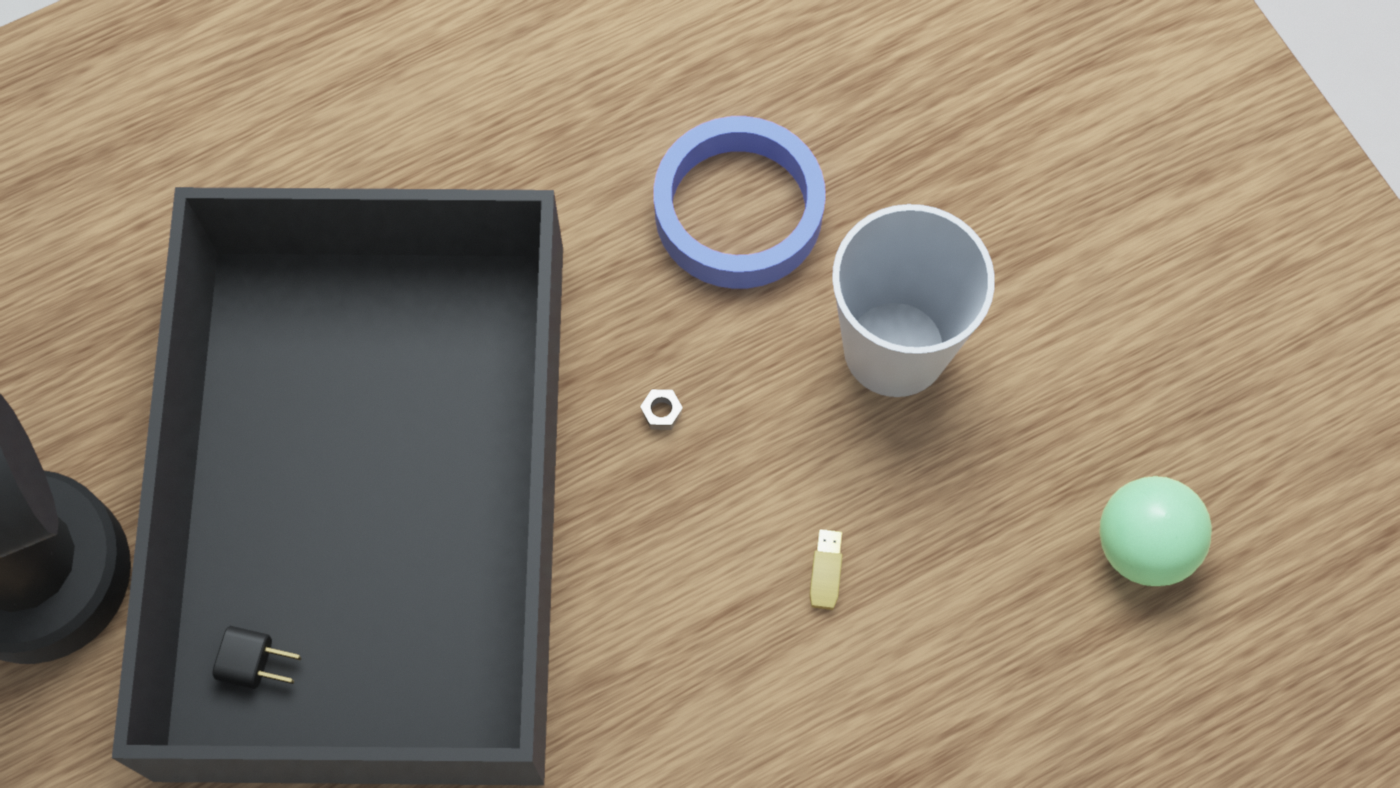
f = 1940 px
Let me know the depth of the charger at x=246, y=658. (in mm) Digits only.
996
Estimate depth: the plug at x=826, y=570. (in mm) Digits only.
1024
Checking: how far is the charger at x=246, y=658 from the cup at x=909, y=295? (in mm) Digits only.
403
What's the depth of the spot at pixel x=105, y=562 in this frame? (in mm) Digits only.
997
How far is the nut at x=661, y=398 away from the spot at pixel x=523, y=706? (in mm) Digits only.
204
